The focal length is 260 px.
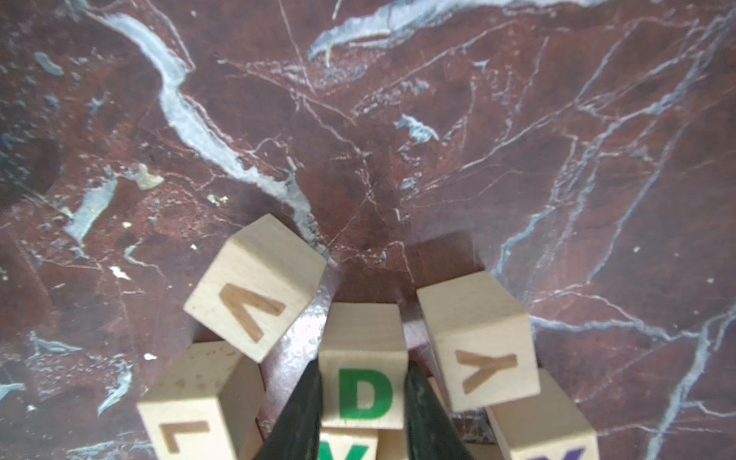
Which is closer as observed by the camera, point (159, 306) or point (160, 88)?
point (160, 88)

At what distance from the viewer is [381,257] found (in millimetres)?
107

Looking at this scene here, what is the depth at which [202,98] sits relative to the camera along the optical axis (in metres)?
0.09

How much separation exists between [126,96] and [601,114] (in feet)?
0.56

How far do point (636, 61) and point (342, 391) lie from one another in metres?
0.14

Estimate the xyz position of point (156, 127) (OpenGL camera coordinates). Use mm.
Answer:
(-77, 34, -97)

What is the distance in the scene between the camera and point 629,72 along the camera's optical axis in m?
0.09

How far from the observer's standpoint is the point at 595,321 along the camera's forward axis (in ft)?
0.37

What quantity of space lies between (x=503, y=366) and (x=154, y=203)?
0.14 metres

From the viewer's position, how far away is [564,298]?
10.9cm

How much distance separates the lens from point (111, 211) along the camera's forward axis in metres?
0.11

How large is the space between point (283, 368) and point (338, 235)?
67mm

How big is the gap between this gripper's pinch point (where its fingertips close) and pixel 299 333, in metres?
0.04

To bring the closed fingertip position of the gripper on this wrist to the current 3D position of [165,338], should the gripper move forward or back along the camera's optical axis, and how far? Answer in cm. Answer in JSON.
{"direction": "forward", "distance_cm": 2.5}

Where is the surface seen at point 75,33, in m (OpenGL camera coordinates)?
(-0.101, 0.063, -0.090)

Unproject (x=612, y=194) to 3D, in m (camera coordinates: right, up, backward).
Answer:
(0.096, 0.011, -0.099)

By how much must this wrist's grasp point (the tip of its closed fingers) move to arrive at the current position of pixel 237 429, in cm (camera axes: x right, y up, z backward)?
(-4.9, -2.2, -0.4)

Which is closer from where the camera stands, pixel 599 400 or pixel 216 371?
pixel 216 371

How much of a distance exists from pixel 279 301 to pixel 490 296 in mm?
71

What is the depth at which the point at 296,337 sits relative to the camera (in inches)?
4.60

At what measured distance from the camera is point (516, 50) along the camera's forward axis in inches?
3.47

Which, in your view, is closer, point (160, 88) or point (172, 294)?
point (160, 88)

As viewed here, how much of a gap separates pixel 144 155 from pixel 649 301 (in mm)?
213

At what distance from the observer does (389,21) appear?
0.285 ft

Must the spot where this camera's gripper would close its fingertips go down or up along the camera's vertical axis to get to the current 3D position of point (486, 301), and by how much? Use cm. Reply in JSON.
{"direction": "up", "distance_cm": 2.6}
